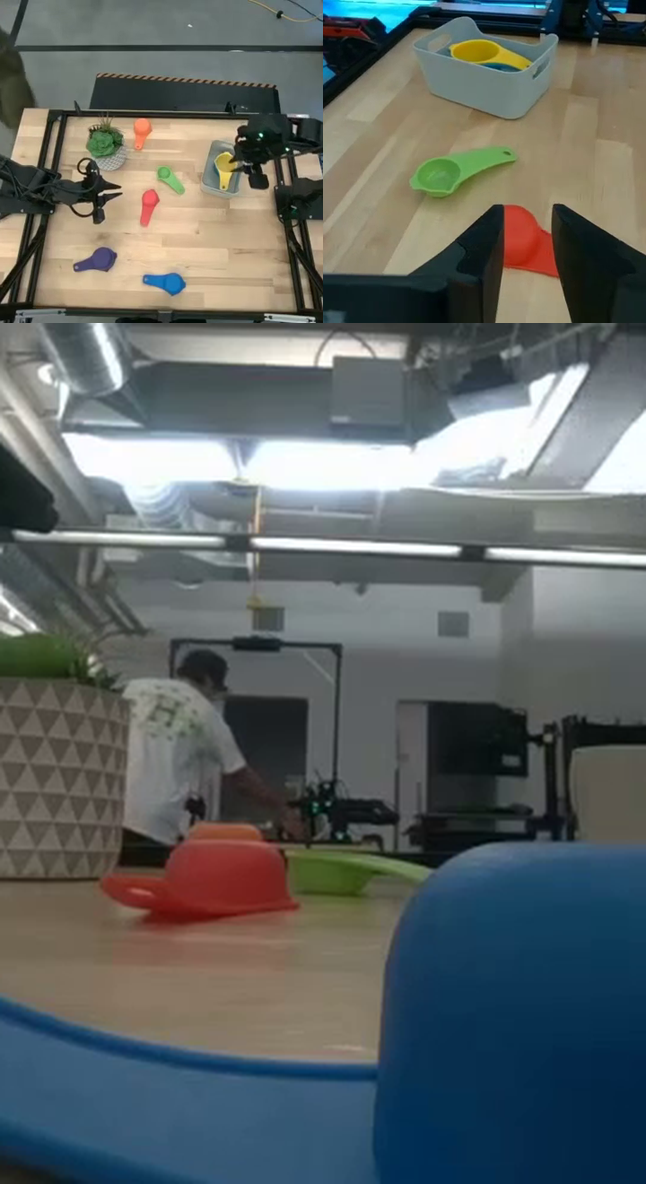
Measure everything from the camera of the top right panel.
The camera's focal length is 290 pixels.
Query: I wonder if point x=632, y=292 is further away from the camera than point x=421, y=91.
[1] No
[2] Yes
Result: [1]
Query: Please report the distance between the lens and point x=370, y=267.
[1] 29 centimetres
[2] 18 centimetres
[3] 11 centimetres
[4] 46 centimetres
Result: [1]
Query: What's the z-distance of point x=621, y=180 from the camera?
[1] 34 centimetres
[2] 57 centimetres
Result: [1]
Query: depth from camera for point x=418, y=234
[1] 15 centimetres
[2] 31 centimetres
[3] 62 centimetres
[4] 125 centimetres
Result: [2]
Query: Identify the one closer to the camera: point x=398, y=236 or point x=331, y=63.
[1] point x=331, y=63
[2] point x=398, y=236
Result: [2]
Query: Checking: how far is point x=370, y=267 from point x=421, y=91?
[1] 31 centimetres
[2] 16 centimetres
Result: [1]
Query: Work out how far point x=621, y=180 is from point x=331, y=63.
[1] 124 centimetres
[2] 492 centimetres
[3] 981 centimetres
[4] 247 centimetres
Result: [4]
